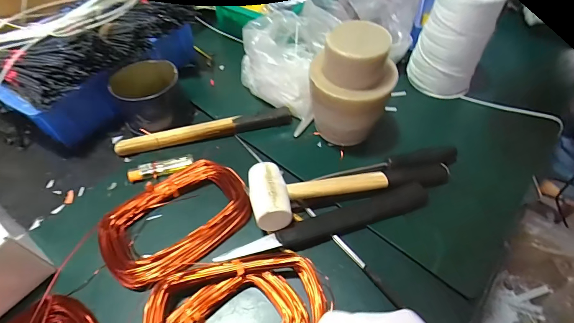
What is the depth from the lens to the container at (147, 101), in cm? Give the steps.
Edges: (140, 61), (140, 134)
Physical span across the view: about 11.0 cm
Span in pixels = 134 - 61 = 73 px
Focal length: about 320 px
Depth = focal length * physical span / span in pixels = 320 * 11.0 / 73 = 48.2 cm
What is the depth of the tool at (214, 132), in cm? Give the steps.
Edges: (113, 150), (291, 114)
Physical span across the view: about 26.8 cm
Span in pixels = sqrt((291 - 113)^2 + (150 - 114)^2) = 182 px
Depth = focal length * physical span / span in pixels = 320 * 26.8 / 182 = 47.1 cm
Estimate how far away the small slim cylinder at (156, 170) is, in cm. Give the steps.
Edges: (127, 176), (194, 160)
Physical span across the view: about 9.5 cm
Span in pixels = sqrt((194 - 127)^2 + (176 - 160)^2) = 69 px
Depth = focal length * physical span / span in pixels = 320 * 9.5 / 69 = 44.1 cm
